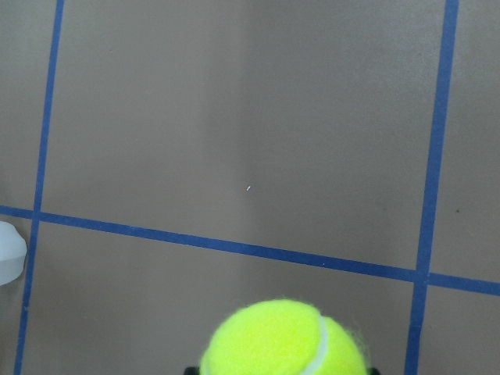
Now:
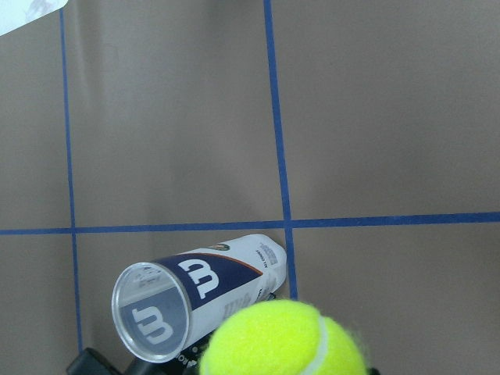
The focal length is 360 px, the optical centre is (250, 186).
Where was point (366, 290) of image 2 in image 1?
[94, 299]
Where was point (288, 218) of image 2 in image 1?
[38, 209]
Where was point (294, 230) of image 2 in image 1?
[41, 223]
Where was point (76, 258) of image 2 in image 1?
out of view
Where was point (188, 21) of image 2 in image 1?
out of view
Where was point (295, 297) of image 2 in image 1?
[27, 296]
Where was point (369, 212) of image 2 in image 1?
[113, 217]
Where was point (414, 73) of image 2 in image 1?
[179, 82]
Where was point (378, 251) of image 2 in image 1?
[112, 260]
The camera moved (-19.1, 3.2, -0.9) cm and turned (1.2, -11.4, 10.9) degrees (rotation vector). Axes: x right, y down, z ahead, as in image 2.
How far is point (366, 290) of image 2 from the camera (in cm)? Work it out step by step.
Same point in image 1: (94, 299)
Lens distortion: small
Without the rotation = (94, 299) rotated by (-1.2, 11.4, -10.9) degrees = (195, 320)
Parallax in x = 195 - 366 = -171 px
Pixels from centre = 195 - 250 = -55 px
Depth = (focal length * move right - pixels from centre * move ahead) / parallax = (360 * (-19.1) - (-55) * (-0.9)) / (-171) = (-6876 - 49.5) / (-171) = -6925.5 / (-171) = 40.5 cm
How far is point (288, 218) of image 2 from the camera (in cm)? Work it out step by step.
Same point in image 1: (38, 209)
Lens distortion: small
Without the rotation = (38, 209) rotated by (-1.2, 11.4, -10.9) degrees = (133, 244)
Parallax in x = 133 - 288 = -155 px
Pixels from centre = 133 - 250 = -117 px
Depth = (focal length * move right - pixels from centre * move ahead) / parallax = (360 * (-19.1) - (-117) * (-0.9)) / (-155) = (-6876 - 105.3) / (-155) = -6981.3 / (-155) = 45.0 cm
